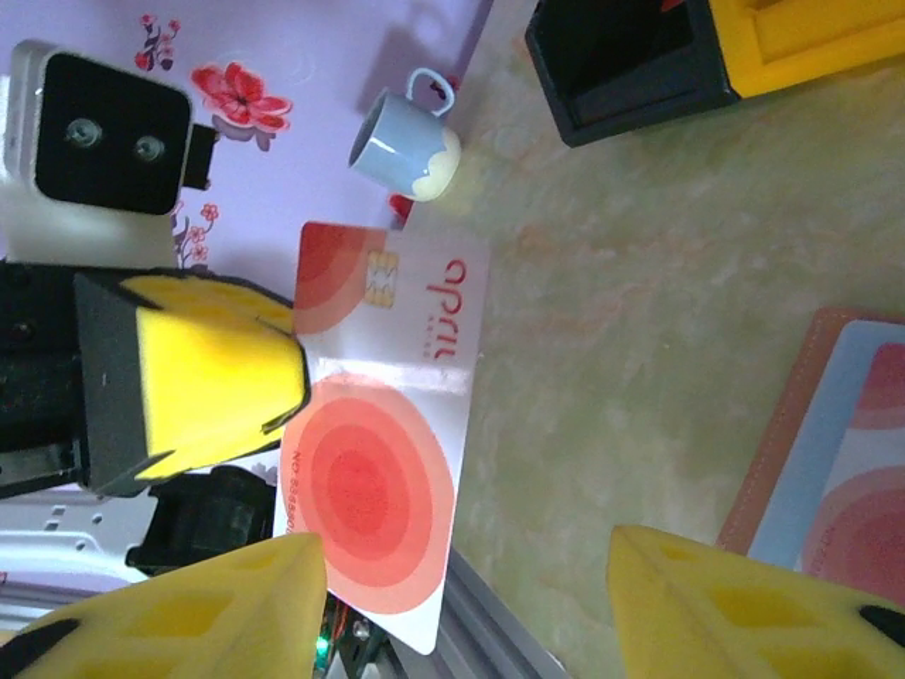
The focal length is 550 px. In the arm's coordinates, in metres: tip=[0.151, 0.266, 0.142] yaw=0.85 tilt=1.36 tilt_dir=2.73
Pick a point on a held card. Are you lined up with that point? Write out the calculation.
Held card: at (382, 425)
Going straight down, the gripper lands at: (880, 659)
Offset right in the picture: about -0.014 m
Offset up in the picture: about 0.031 m
Picture right, in the arm's axes = (cos(yaw), sin(yaw)) = (cos(0.85), sin(0.85)) = (0.660, 0.751)
Picture up, in the arm's axes = (-sin(yaw), cos(yaw)) = (-0.751, 0.660)
Move = offset right * picture right + offset up * picture up = -0.014 * (0.660, 0.751) + 0.031 * (-0.751, 0.660) = (-0.033, 0.010) m
New position = tip + move = (0.151, 0.266) + (-0.033, 0.010) = (0.118, 0.276) m
Length of the move = sqrt((-0.033)^2 + 0.010^2) = 0.034 m
Lined up (within 0.02 m)? 0.034 >= 0.02, so no
